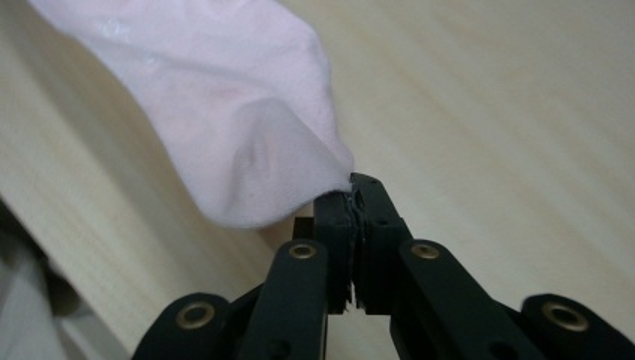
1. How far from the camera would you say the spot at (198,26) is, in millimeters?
144 millimeters
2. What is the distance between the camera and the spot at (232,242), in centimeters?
13.5 centimeters
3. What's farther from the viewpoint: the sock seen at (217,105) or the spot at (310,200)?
the sock seen at (217,105)
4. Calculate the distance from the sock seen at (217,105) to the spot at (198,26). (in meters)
0.053 meters
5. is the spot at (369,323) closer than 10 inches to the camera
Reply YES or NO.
YES
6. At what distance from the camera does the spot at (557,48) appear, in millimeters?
226 millimeters
